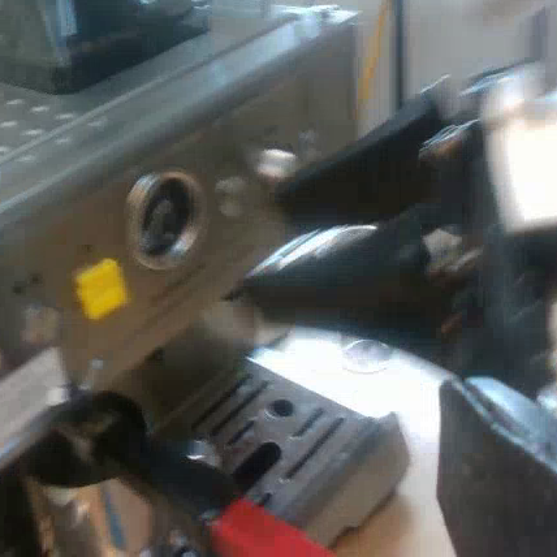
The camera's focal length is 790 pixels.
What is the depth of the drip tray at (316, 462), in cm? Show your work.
Actual size ≈ 14.2 cm
Edges: (209, 384), (385, 498)
Size in pixels = √((385 − 209)² + (498 − 384)²) = 210 px
Distance from the camera = focal length × actual size / size in pixels = 790 × 14.2 / 210 = 53.4 cm
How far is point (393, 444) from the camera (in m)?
0.529
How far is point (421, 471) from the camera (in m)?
0.560
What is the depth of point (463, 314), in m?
0.220
